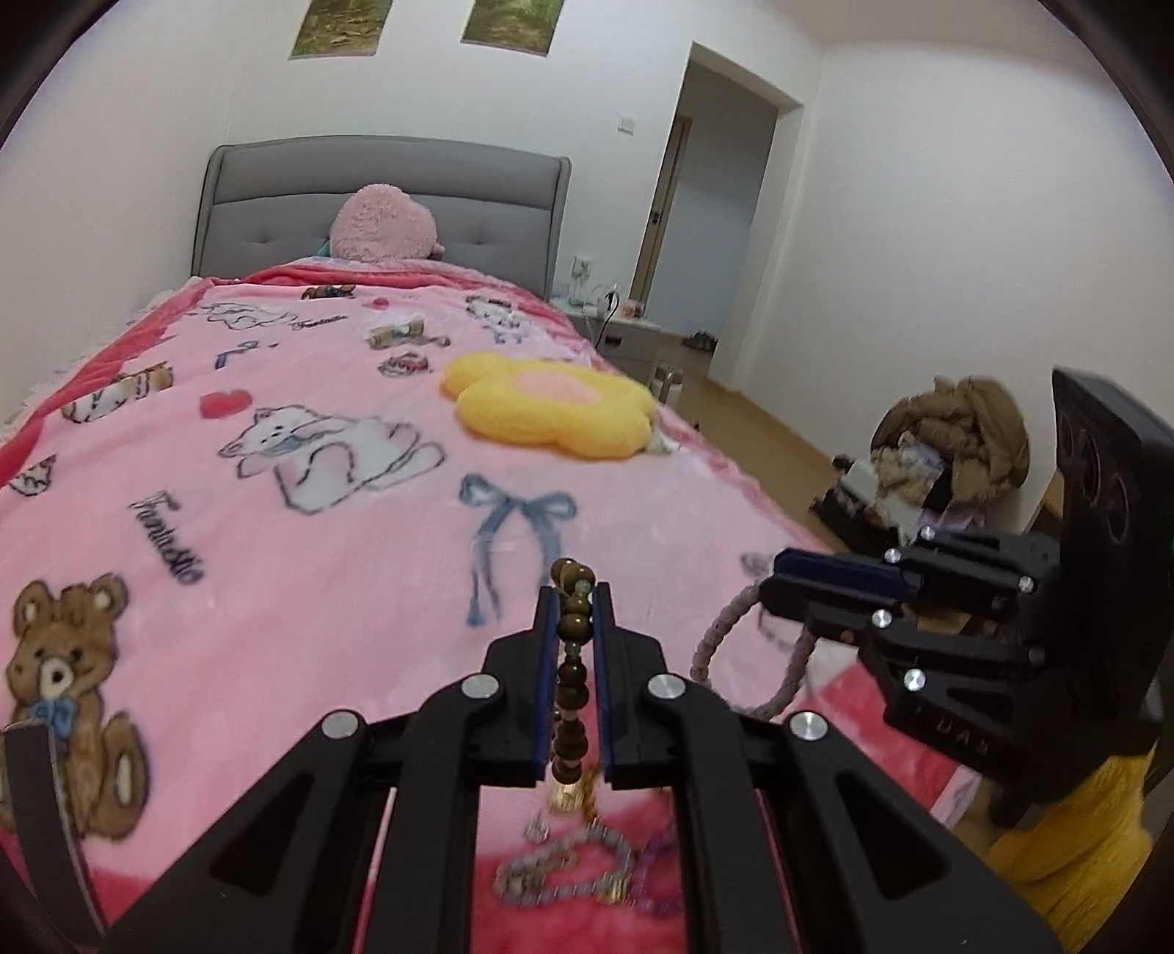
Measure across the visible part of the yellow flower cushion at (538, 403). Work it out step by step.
Real size: about 31.2 cm
Endpoints: (442, 386), (651, 424)
Size in the image = sqrt((651 - 442)^2 + (424 - 386)^2) = 212 px
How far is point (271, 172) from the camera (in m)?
1.111
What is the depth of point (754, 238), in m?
2.373
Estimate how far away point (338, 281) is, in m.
1.164
